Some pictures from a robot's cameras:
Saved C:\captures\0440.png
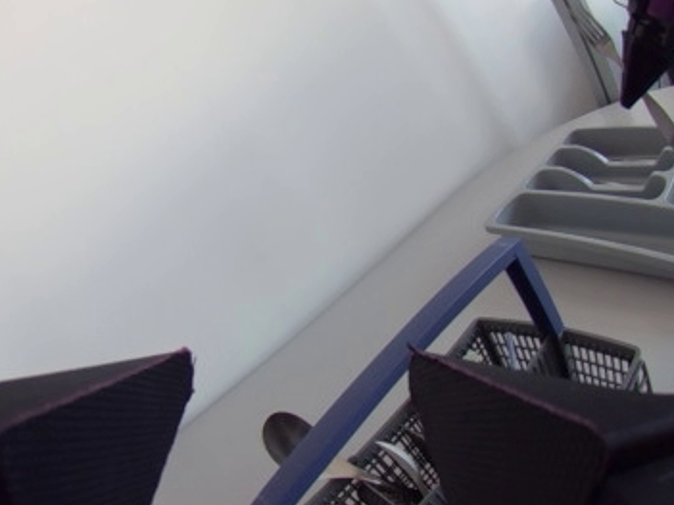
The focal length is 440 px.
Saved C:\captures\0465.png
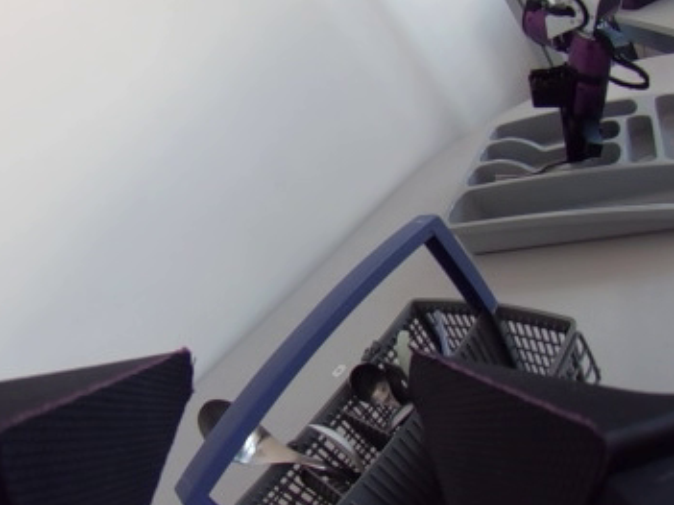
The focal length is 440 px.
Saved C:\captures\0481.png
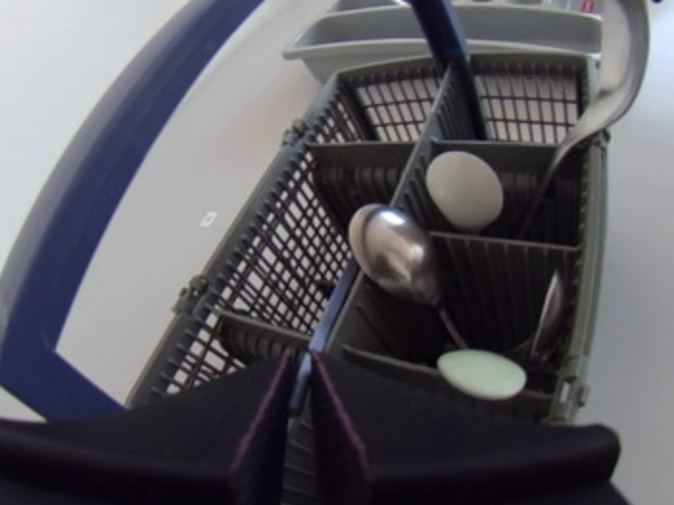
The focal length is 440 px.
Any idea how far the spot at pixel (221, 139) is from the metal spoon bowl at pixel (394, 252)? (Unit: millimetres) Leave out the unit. 414
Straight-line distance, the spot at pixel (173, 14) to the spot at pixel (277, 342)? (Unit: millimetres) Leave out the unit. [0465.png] 591
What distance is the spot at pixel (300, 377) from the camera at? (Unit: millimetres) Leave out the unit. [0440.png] 640
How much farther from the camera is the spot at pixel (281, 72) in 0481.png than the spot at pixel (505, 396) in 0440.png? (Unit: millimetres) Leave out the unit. 510
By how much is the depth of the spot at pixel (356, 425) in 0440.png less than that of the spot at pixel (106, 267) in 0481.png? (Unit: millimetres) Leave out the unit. 270
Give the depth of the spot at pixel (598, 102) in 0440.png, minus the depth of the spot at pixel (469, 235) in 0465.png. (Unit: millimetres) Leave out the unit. 269
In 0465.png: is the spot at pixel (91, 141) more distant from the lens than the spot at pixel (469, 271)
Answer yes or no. yes
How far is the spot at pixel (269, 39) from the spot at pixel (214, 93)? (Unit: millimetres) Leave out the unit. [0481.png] 157
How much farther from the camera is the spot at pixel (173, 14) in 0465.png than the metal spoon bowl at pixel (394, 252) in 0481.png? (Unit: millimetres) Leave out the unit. 473
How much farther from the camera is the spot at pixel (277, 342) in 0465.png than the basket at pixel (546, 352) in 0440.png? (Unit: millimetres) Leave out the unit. 392
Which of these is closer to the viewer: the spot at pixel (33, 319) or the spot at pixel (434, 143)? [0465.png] spot at pixel (33, 319)
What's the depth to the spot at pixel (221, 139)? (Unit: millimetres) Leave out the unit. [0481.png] 521
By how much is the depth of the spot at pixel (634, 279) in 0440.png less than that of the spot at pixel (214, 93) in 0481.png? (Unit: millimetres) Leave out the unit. 233
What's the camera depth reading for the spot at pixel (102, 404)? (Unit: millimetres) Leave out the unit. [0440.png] 60
